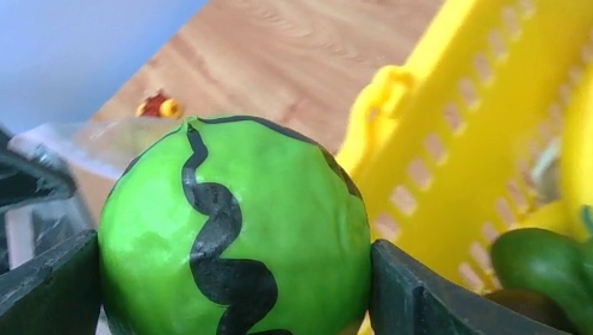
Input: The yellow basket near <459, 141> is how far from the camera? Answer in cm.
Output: Approximately 26.8cm
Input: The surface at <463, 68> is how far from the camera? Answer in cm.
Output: Approximately 25.4cm
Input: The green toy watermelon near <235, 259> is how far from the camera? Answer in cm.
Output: Approximately 11.2cm
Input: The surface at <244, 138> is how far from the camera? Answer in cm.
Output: Approximately 12.8cm
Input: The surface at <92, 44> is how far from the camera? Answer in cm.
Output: Approximately 79.7cm
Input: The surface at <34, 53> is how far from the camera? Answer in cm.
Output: Approximately 75.6cm
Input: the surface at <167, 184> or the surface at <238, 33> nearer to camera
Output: The surface at <167, 184>
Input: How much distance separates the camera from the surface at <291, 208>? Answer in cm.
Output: Approximately 11.9cm
